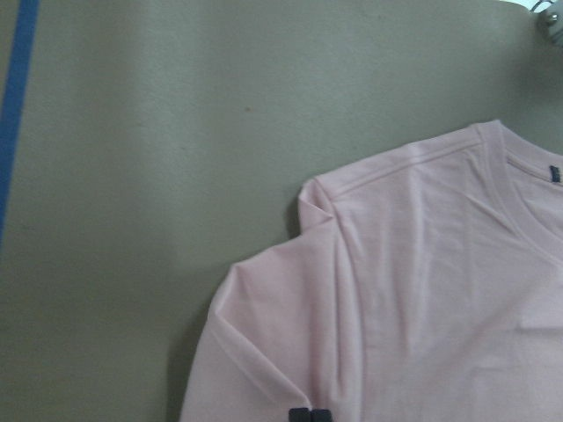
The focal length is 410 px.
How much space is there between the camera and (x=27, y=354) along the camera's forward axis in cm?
18.3

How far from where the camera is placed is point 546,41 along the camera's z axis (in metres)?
0.335

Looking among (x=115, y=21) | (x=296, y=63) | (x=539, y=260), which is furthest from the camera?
(x=539, y=260)

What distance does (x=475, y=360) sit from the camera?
0.249 meters

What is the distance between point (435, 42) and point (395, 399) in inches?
9.64

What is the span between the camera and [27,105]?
0.680 feet

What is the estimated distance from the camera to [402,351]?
23.6cm

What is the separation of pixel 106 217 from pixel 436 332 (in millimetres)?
198

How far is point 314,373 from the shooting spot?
0.219 meters

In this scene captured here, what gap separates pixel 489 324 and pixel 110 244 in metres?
0.229

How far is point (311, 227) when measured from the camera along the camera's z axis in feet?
0.779

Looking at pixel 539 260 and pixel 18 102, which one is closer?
pixel 18 102

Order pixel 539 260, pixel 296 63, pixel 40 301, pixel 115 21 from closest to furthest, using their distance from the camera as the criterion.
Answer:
pixel 40 301 < pixel 115 21 < pixel 296 63 < pixel 539 260

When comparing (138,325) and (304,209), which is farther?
(304,209)

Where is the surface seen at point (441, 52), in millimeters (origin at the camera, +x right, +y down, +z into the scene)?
(116, -118, 298)

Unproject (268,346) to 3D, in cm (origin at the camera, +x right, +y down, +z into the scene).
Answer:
(-0.7, 7.0, 21.5)

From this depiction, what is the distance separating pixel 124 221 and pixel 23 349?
72mm

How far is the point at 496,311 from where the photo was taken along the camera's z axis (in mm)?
261

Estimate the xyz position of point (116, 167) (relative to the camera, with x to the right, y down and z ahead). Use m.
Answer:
(-0.086, -0.024, 0.213)

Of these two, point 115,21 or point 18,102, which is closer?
point 18,102

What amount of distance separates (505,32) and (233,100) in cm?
23.4

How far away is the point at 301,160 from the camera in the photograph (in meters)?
0.246

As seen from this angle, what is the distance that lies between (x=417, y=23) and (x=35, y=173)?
0.881ft
